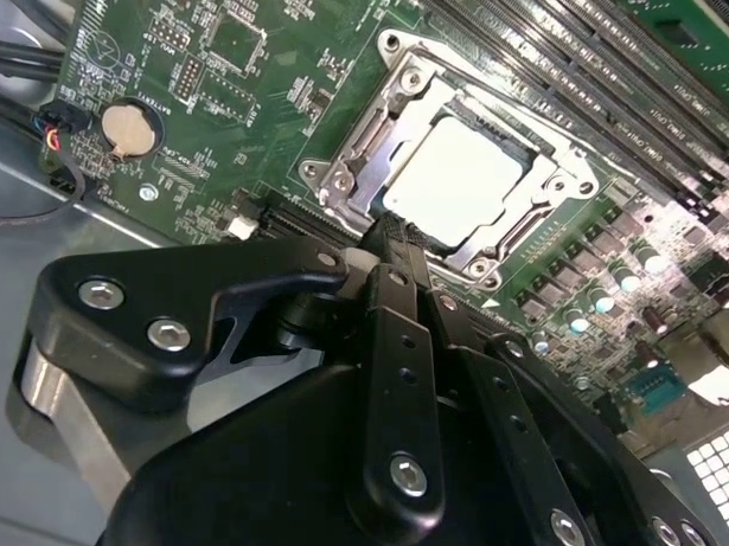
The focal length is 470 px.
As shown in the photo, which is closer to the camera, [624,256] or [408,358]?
[408,358]

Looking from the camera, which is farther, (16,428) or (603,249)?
(603,249)

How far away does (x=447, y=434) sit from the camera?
8.4cm

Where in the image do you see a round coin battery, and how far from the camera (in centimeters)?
(132, 127), 17.4 centimeters

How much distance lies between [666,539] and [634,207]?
146mm

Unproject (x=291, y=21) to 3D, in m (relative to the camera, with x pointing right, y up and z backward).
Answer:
(-0.025, 0.085, -0.158)

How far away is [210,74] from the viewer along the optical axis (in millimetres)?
168

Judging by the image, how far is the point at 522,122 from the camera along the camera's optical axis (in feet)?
0.561

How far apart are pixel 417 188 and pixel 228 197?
79mm

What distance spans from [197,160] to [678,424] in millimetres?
251

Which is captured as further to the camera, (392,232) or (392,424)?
(392,232)

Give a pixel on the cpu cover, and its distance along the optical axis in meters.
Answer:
(369, 132), 0.171 meters

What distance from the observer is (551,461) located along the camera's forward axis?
0.078m

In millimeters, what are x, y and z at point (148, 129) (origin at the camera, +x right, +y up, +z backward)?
(-81, 54, -174)

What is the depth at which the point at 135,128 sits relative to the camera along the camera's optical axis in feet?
0.571

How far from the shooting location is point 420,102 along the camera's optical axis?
0.536ft

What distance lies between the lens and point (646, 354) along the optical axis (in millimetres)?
223

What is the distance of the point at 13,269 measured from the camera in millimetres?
157

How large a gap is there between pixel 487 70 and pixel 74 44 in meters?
0.146
